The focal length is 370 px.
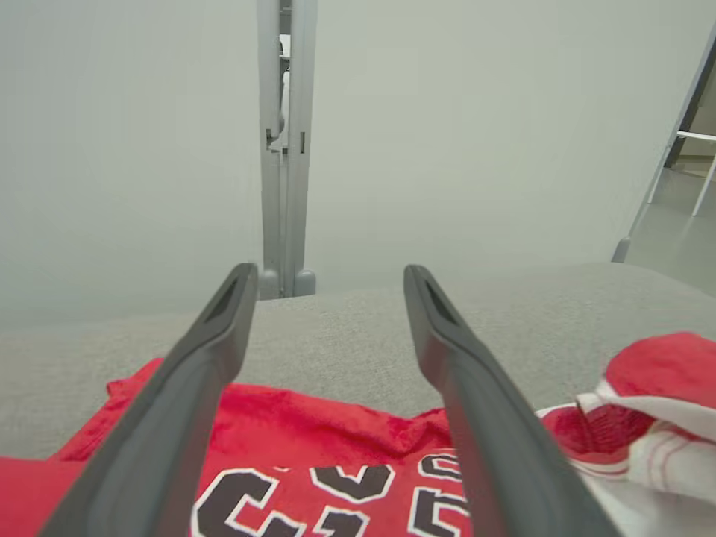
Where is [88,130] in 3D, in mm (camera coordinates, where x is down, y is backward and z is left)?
(-198, -467, 384)

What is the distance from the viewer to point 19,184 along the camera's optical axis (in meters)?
0.461

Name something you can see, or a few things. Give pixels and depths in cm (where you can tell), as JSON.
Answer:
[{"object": "white table", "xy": [705, 137]}, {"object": "jersey", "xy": [319, 462], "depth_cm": 21.0}]

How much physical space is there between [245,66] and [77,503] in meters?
0.585

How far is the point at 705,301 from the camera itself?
49.6 centimetres

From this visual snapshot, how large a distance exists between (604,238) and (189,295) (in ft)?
3.312

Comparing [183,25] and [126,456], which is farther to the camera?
[183,25]

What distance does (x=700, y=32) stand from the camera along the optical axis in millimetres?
792

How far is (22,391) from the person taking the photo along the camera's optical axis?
0.235 metres

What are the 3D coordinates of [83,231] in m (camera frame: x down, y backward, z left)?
(-0.058, -0.523, 0.432)

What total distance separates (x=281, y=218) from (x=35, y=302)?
1.432ft

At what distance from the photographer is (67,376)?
25.3 centimetres

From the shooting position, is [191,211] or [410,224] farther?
[410,224]

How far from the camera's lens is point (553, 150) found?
787mm

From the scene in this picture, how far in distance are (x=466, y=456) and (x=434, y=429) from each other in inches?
6.82

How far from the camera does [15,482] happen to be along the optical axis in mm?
142

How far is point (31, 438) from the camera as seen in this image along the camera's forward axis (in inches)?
8.07

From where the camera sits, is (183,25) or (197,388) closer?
(197,388)
